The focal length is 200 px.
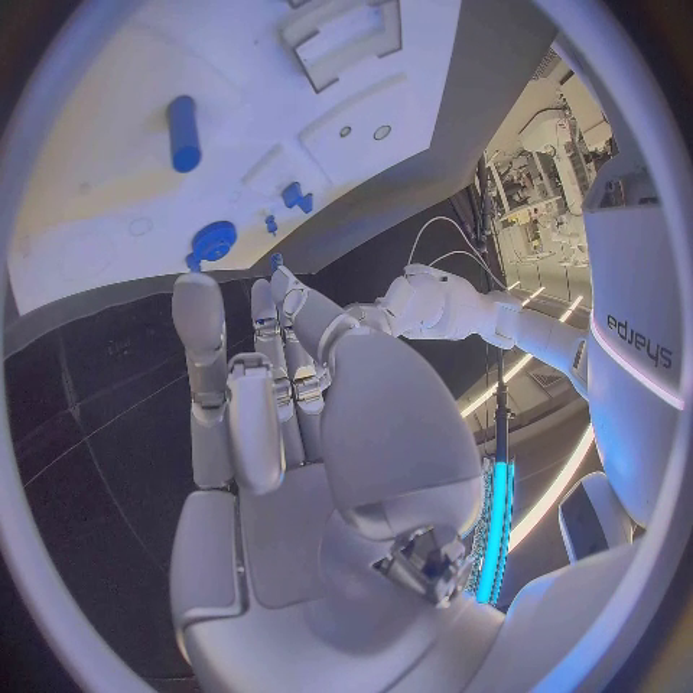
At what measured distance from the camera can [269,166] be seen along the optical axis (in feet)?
0.518

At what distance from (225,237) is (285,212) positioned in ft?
0.316

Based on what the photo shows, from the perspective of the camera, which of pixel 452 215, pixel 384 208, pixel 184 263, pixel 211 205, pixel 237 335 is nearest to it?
pixel 211 205

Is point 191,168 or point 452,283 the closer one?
point 191,168

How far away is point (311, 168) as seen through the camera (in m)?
0.189

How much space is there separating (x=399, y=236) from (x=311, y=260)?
1.107 feet

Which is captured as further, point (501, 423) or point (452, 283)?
point (501, 423)

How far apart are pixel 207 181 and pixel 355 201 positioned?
27.2 centimetres

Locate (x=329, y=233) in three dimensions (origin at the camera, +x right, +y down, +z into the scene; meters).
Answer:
(-0.024, -0.220, 0.448)

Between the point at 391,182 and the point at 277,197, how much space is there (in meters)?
0.223

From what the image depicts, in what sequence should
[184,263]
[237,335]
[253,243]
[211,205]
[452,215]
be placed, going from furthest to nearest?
[237,335] > [452,215] > [253,243] > [184,263] > [211,205]

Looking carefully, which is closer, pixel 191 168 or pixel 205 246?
pixel 191 168

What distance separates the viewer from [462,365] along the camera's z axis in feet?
3.475

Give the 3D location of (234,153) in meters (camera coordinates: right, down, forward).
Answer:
(-0.090, -0.132, 0.122)

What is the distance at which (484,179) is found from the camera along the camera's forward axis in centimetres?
45.6

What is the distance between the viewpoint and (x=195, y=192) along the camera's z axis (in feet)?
0.434

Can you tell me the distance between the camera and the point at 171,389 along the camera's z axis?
1.868 feet

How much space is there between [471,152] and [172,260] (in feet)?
1.788

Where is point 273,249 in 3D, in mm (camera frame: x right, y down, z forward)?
(-135, -159, 370)

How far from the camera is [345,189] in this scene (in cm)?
27.5

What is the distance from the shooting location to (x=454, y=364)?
1.064 meters

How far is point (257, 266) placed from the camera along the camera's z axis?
0.406m

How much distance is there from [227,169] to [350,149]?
0.135 metres
